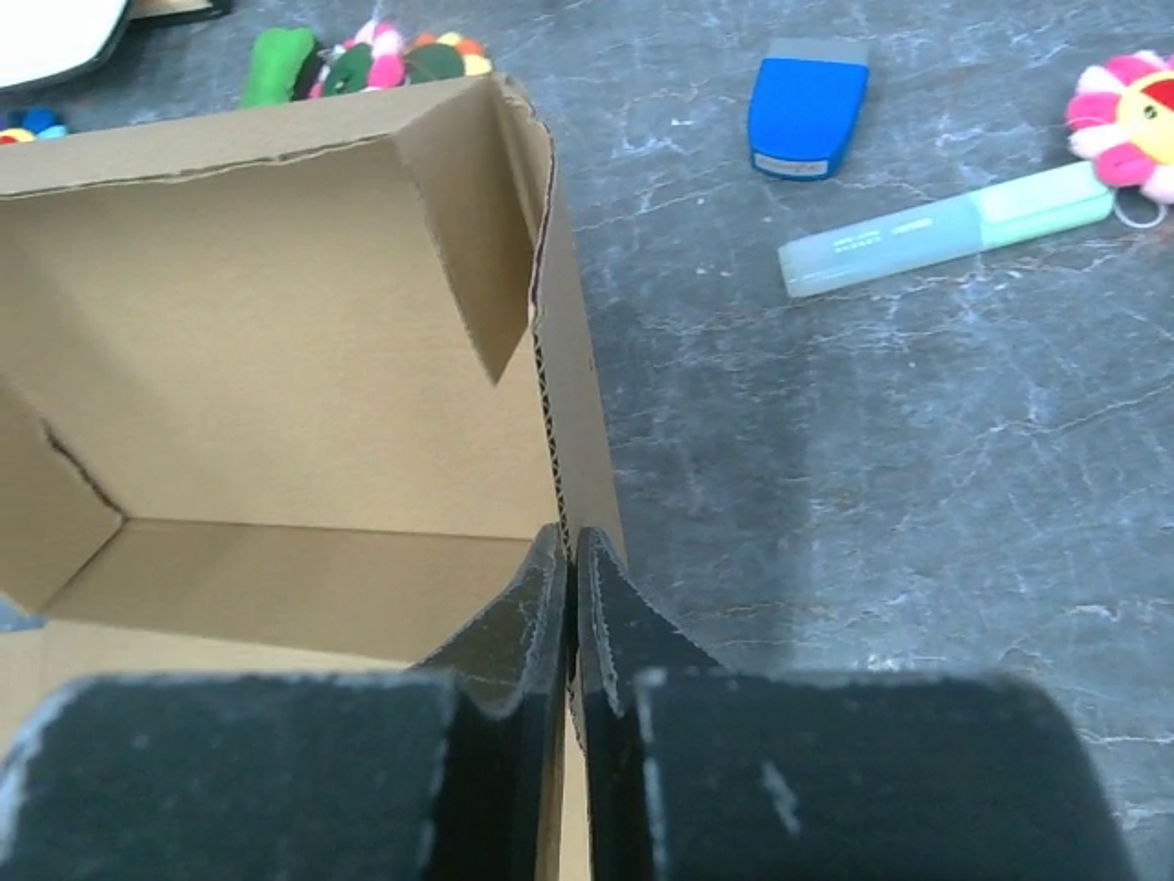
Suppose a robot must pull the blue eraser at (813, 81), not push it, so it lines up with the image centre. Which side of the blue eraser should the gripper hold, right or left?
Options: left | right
left
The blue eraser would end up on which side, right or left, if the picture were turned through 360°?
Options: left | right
right
